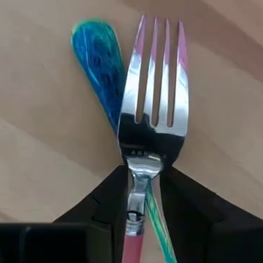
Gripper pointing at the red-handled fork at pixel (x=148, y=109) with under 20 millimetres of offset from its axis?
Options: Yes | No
No
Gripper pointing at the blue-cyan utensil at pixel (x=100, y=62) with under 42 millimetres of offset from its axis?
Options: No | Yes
No
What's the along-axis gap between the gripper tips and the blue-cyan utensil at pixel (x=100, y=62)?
0.8 centimetres
